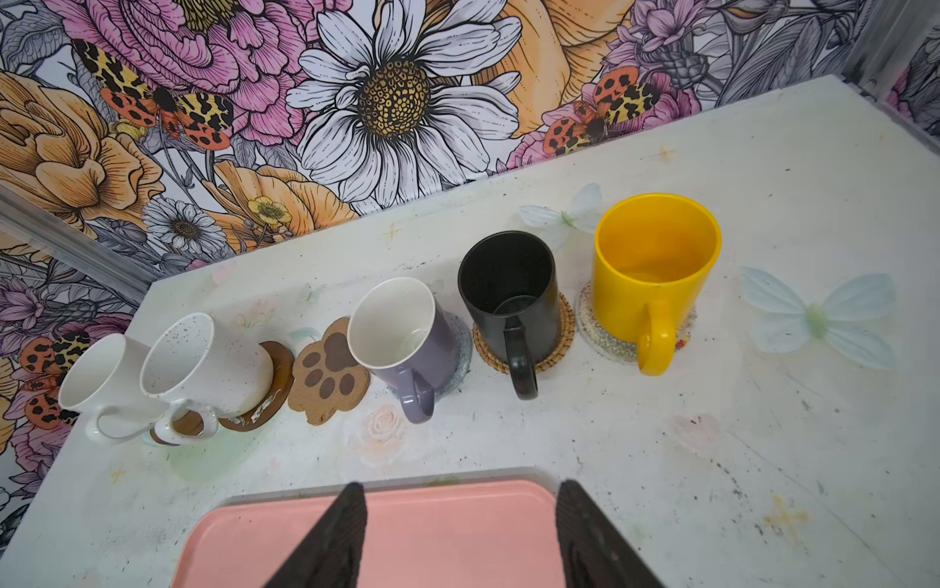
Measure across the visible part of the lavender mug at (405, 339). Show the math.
Actual size ≈ 11.2 cm
Edges: (366, 294), (445, 384)
Size in the image = √((445 - 366)² + (384 - 294)²) = 120 px
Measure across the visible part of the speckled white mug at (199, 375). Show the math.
Actual size ≈ 11.4 cm
Edges: (168, 329), (228, 417)
Size in the image = √((228 - 168)² + (417 - 329)²) = 107 px
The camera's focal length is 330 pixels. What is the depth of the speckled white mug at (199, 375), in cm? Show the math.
Depth = focal length × actual size / size in the image = 330 × 11.4 / 107 = 35.2 cm
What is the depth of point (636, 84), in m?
0.425
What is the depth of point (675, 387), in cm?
28.2
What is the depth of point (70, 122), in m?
0.438
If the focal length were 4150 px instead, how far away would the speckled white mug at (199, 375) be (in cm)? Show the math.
Depth = focal length × actual size / size in the image = 4150 × 11.4 / 107 = 442.1 cm
